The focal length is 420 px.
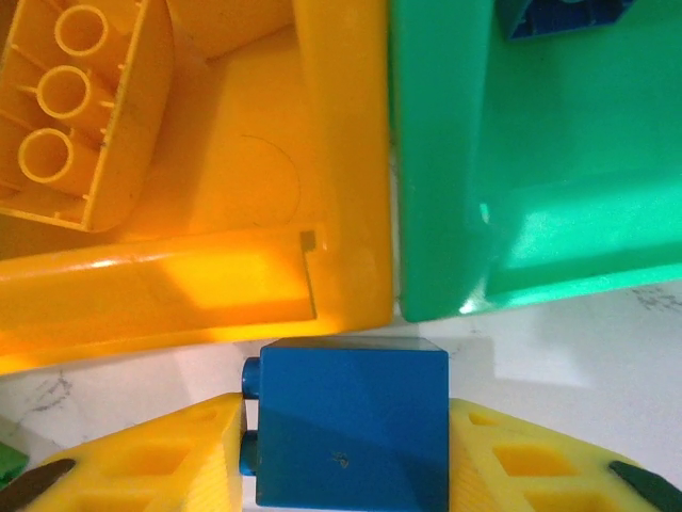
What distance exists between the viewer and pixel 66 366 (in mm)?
120

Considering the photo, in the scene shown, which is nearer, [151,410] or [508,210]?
[508,210]

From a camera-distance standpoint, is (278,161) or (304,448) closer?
(304,448)

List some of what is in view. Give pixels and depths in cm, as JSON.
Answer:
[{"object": "orange bin", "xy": [341, 160], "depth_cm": 5.8}, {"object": "green bin", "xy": [533, 213], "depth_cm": 6.9}]

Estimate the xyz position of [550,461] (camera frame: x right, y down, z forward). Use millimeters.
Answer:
(35, 34, 69)

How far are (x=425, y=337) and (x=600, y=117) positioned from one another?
0.259 ft

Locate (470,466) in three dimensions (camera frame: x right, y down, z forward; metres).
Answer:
(0.020, 0.033, 0.066)

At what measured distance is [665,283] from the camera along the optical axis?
0.373 feet

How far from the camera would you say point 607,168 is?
0.379ft

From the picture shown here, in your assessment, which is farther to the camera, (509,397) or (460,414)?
(509,397)

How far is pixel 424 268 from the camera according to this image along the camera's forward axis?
0.072 metres

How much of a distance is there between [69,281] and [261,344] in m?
0.055

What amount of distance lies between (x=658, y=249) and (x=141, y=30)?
0.122 m

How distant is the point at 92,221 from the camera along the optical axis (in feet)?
0.319

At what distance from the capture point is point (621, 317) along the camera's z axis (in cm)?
11.3

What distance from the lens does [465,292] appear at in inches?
3.07

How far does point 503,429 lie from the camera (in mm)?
74

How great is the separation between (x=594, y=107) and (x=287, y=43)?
89 mm
